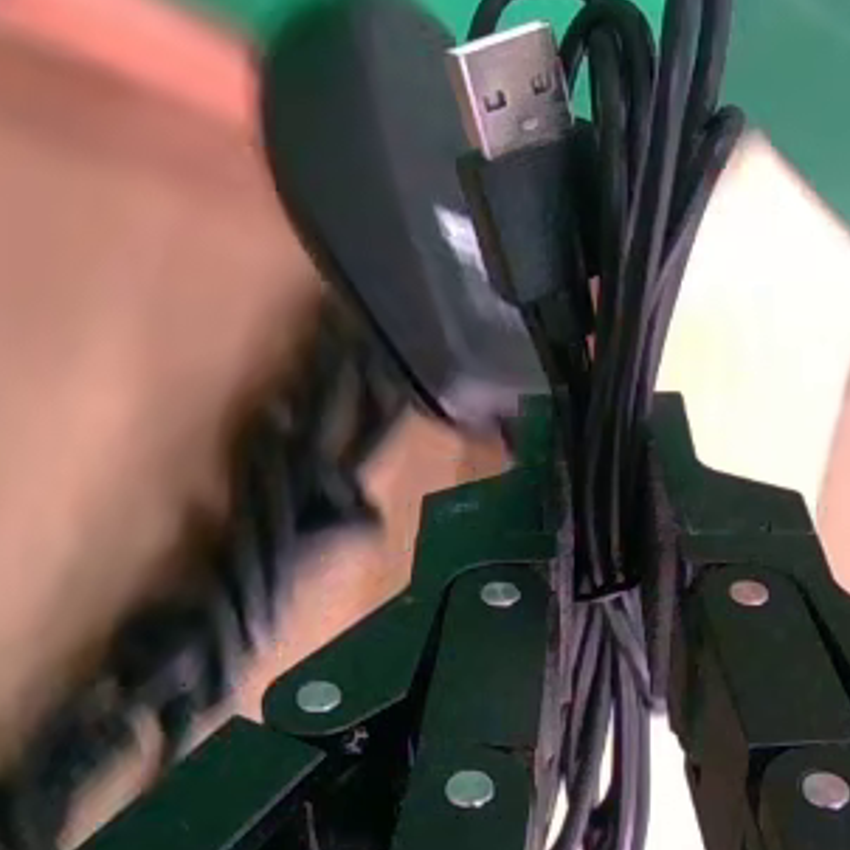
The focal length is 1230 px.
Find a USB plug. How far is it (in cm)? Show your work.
Pixel: (530, 133)
Endpoints: (463, 103), (562, 78)
Apparent size = √((562 - 463)² + (103 - 78)²) = 102 px
Real size ≈ 1.1 cm
Depth = focal length · real size / apparent size = 1230 · 1.1 / 102 = 13.3 cm
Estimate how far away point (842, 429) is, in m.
0.502
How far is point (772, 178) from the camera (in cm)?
40.7
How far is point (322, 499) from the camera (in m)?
0.343
